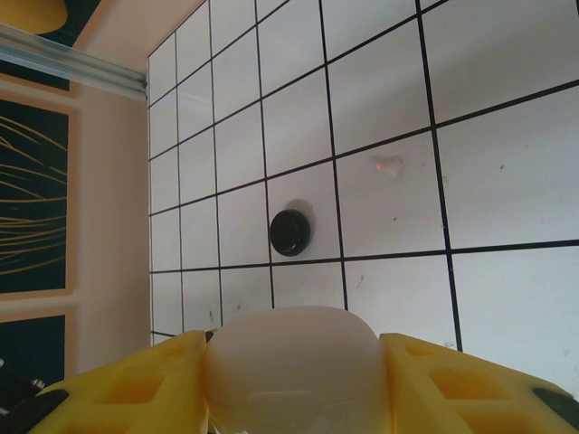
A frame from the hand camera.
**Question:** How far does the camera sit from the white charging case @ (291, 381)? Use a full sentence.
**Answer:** The white charging case @ (291, 381) sits 7.6 cm from the camera.

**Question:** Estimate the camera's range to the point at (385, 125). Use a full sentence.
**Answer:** The point at (385, 125) lies at roughly 31.6 cm from the camera.

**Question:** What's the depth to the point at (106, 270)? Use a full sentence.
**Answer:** The camera is separated from the point at (106, 270) by 63.9 cm.

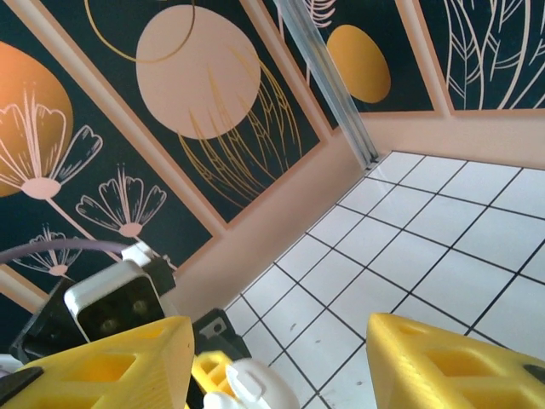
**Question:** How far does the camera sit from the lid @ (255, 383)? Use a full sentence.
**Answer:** The lid @ (255, 383) sits 13.9 cm from the camera.

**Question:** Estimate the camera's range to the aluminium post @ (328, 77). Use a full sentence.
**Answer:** The aluminium post @ (328, 77) lies at roughly 78.2 cm from the camera.

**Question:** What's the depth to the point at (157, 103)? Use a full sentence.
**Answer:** The camera is separated from the point at (157, 103) by 65.2 cm.

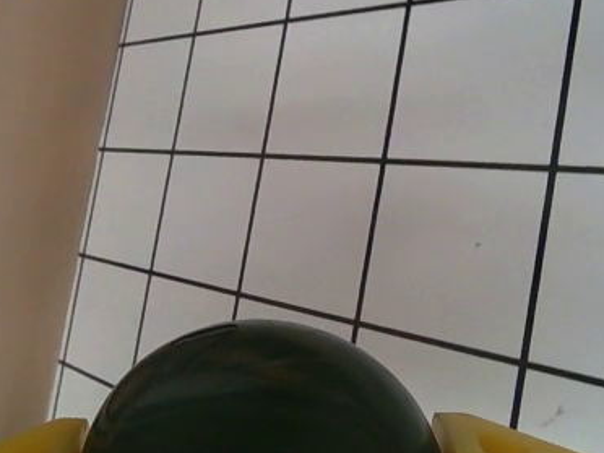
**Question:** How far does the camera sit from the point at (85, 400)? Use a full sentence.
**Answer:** The point at (85, 400) sits 54.5 cm from the camera.

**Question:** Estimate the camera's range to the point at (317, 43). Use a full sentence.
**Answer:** The point at (317, 43) lies at roughly 44.4 cm from the camera.

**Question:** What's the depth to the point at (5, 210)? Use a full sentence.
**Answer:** The camera is separated from the point at (5, 210) by 59.9 cm.

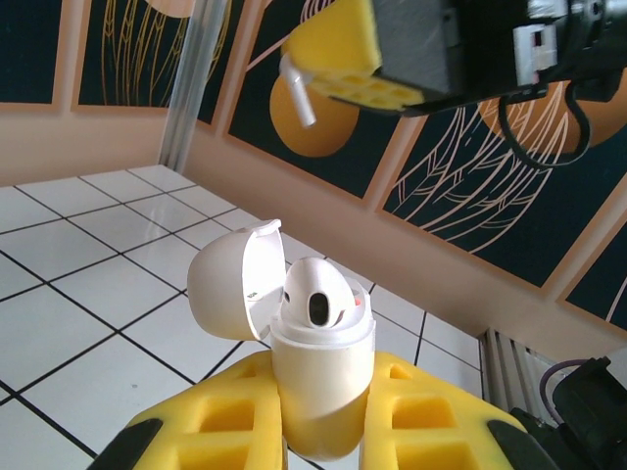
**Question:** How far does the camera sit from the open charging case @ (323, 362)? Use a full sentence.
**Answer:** The open charging case @ (323, 362) sits 6.8 cm from the camera.

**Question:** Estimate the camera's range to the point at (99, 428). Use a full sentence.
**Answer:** The point at (99, 428) lies at roughly 30.0 cm from the camera.

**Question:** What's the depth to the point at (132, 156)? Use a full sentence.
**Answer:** The camera is separated from the point at (132, 156) by 74.6 cm.

